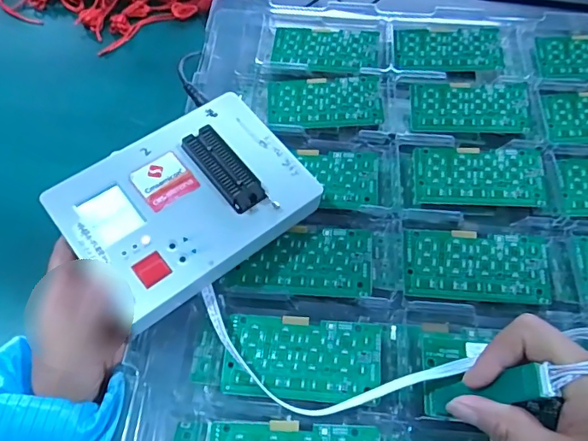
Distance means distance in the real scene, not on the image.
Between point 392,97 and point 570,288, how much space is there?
0.198 metres

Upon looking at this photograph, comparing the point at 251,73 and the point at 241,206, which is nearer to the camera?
the point at 241,206

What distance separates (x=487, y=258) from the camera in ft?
1.103

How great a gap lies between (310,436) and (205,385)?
7.0cm

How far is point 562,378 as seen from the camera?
22.3 cm

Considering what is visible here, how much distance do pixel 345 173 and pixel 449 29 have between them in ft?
0.641

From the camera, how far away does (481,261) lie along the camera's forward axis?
33.6cm

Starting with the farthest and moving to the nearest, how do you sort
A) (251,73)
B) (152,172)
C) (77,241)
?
1. (251,73)
2. (152,172)
3. (77,241)

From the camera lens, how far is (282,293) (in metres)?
0.316

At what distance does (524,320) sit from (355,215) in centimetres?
14.6

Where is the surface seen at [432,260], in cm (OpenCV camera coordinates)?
(9.4, 2.7, 33.8)

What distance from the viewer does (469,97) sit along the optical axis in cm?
41.5

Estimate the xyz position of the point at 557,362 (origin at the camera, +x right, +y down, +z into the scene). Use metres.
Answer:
(0.120, 0.065, 0.227)

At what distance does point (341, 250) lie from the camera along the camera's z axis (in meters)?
0.335

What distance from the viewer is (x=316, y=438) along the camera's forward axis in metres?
0.272

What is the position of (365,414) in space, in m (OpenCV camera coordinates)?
(0.042, 0.113, 0.289)

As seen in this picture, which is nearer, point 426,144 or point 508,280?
point 508,280

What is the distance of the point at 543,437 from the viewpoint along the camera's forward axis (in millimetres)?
228

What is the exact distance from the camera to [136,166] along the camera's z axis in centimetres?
32.0

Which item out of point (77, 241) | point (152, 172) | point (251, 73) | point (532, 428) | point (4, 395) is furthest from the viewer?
point (251, 73)

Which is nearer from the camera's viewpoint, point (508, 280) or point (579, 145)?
point (508, 280)

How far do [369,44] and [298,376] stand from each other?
30.0 centimetres

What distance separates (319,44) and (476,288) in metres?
0.255
